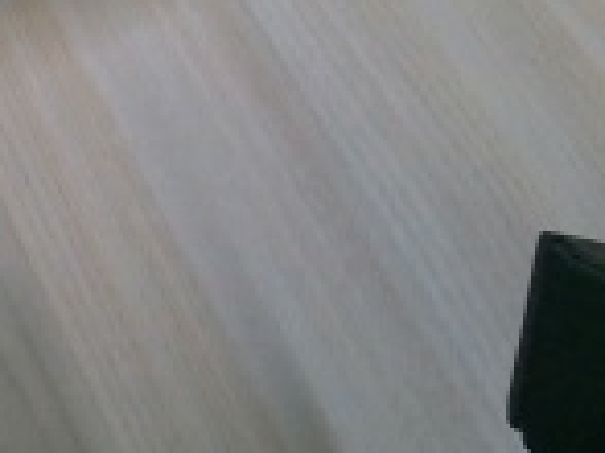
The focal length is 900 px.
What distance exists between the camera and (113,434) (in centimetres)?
13.4

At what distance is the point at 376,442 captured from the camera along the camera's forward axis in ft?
0.463

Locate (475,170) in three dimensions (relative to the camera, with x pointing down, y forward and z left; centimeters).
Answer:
(-0.9, 15.9, -2.7)

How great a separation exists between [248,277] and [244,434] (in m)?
0.024

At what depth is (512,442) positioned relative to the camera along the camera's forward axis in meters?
0.145

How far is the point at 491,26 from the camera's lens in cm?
16.9

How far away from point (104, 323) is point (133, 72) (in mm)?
45

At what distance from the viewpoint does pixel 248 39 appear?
0.159 m

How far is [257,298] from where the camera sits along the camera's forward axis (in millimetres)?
145

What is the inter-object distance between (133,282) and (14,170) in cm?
2.8

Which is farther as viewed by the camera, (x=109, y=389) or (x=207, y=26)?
(x=207, y=26)

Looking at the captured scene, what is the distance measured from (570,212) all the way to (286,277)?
0.157 feet

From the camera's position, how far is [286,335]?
14.4 cm

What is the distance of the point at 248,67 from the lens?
15.7 cm

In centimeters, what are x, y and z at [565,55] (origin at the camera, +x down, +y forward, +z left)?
(-3.0, 16.9, -4.4)

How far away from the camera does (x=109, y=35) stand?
0.508 feet

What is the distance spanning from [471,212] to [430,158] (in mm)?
11

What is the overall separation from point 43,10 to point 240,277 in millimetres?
60

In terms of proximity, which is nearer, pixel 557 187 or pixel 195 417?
pixel 195 417

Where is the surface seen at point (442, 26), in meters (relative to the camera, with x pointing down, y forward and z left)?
(-0.035, 0.167, -0.024)
